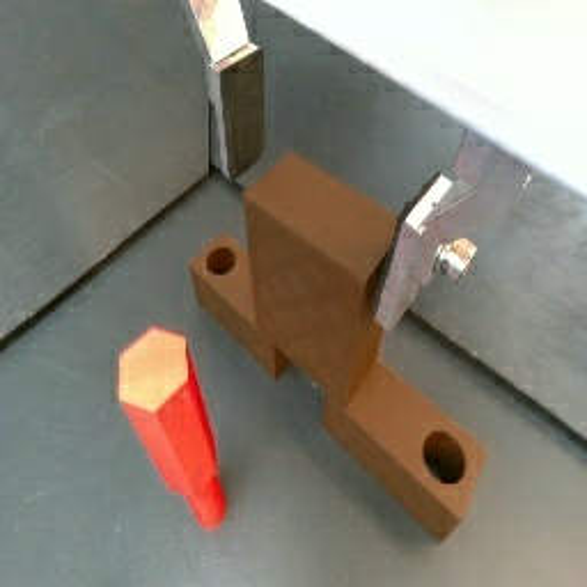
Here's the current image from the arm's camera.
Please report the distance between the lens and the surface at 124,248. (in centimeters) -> 27.9 cm
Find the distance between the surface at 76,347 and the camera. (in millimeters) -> 233 mm
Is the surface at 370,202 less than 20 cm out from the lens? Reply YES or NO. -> YES
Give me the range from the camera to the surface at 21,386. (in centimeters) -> 21.9 cm
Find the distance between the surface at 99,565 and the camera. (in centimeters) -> 17.0 cm
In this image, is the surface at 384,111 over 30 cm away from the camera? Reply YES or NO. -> NO
